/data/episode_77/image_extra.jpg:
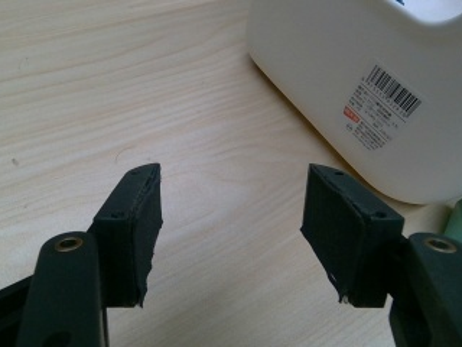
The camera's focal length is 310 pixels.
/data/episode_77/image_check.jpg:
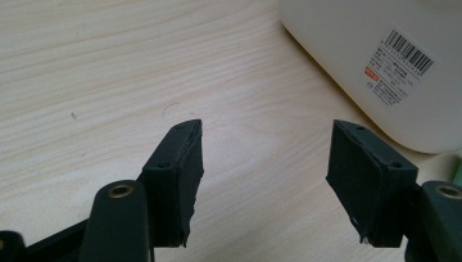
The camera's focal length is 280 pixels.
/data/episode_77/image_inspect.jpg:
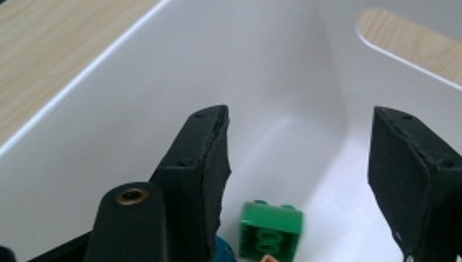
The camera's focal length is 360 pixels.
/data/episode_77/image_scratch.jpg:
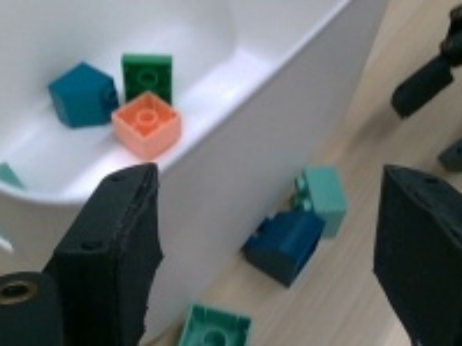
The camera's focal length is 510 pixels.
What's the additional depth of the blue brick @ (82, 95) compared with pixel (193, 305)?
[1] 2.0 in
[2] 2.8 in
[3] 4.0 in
2
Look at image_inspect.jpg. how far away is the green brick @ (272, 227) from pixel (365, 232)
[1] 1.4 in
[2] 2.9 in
2
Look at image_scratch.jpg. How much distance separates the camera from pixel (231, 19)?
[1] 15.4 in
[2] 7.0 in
1
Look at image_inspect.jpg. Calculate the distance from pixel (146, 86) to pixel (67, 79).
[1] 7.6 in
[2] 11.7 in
1
